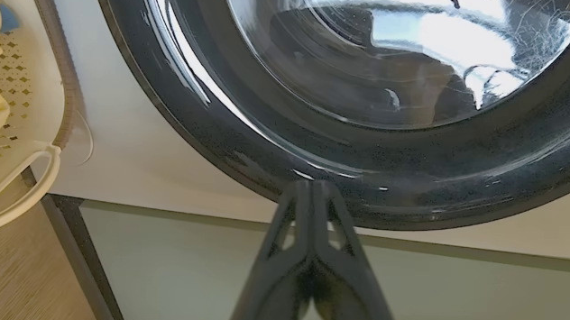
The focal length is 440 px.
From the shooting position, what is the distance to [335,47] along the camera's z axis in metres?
0.397

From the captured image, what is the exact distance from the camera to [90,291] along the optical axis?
2.537 feet

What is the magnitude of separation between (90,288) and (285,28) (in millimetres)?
590

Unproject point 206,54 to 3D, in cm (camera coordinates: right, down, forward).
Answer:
(-7.0, -9.4, 39.4)

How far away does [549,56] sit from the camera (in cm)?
34.4

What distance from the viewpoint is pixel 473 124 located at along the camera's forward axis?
394 mm

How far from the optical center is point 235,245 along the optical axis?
56.8 cm

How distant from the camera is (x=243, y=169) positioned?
434 mm

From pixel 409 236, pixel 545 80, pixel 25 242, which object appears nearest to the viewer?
pixel 545 80

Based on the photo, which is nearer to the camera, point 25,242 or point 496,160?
point 496,160

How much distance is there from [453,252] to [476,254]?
0.025m

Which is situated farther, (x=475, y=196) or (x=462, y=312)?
(x=462, y=312)

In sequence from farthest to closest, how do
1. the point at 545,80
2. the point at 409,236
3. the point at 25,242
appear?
1. the point at 25,242
2. the point at 409,236
3. the point at 545,80

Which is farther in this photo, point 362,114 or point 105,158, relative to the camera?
point 105,158

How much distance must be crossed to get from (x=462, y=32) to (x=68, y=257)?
0.664 meters

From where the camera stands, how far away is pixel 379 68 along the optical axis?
395 mm

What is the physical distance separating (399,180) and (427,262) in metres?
0.140

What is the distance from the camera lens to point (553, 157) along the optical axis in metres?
0.360

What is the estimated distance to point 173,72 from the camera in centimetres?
40.0

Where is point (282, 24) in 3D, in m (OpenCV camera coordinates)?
(-0.002, -0.124, 0.398)

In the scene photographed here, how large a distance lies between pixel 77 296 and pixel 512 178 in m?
0.696

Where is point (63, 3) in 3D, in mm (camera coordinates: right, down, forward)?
(-215, -153, 431)

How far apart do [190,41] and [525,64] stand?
28.8 centimetres
